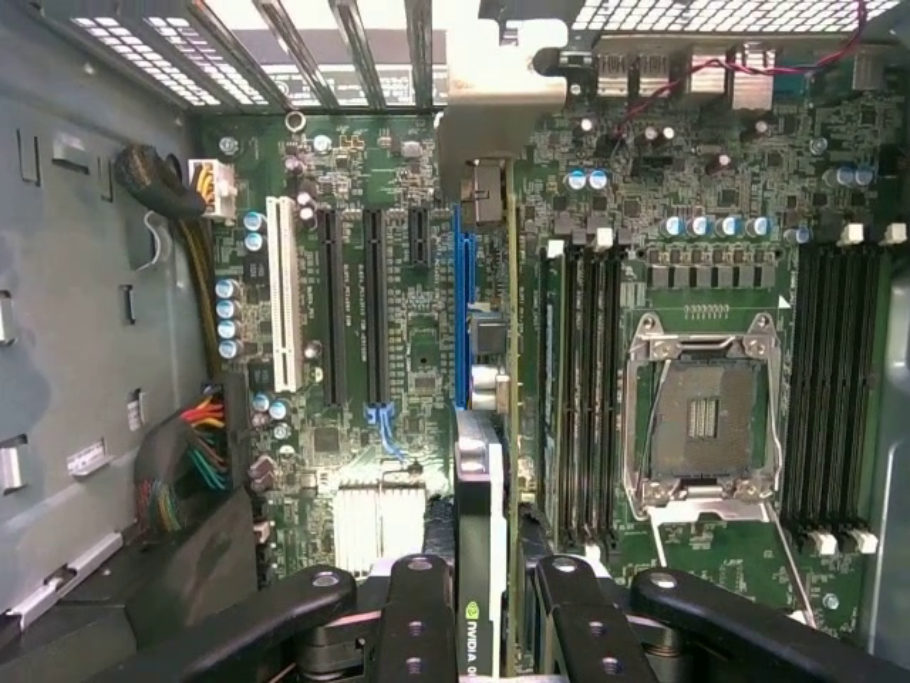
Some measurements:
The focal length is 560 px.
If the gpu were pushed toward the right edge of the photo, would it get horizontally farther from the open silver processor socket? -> no
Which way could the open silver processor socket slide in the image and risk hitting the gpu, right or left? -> left
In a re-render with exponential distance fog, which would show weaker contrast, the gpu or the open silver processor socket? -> the open silver processor socket
